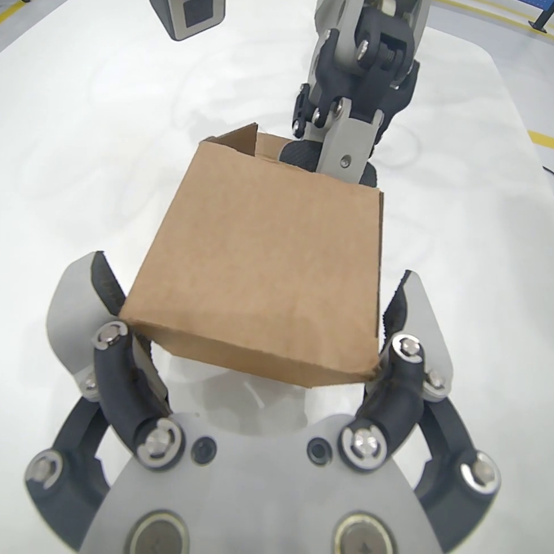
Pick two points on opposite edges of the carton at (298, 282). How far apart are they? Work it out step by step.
Actual size: about 8.2 cm
Endpoints: (163, 218), (378, 321)
Size in the image = sqrt((378 - 163)^2 + (321 - 218)^2) = 238 px
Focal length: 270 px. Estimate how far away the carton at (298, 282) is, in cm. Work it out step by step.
Distance from the camera = focal length * actual size / size in the image = 270 * 8.2 / 238 = 9.3 cm
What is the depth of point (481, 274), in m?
0.201
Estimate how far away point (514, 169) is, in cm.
26.4
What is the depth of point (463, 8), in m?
1.947
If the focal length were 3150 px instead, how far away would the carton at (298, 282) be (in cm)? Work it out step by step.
Distance from the camera = focal length * actual size / size in the image = 3150 * 8.2 / 238 = 108.5 cm
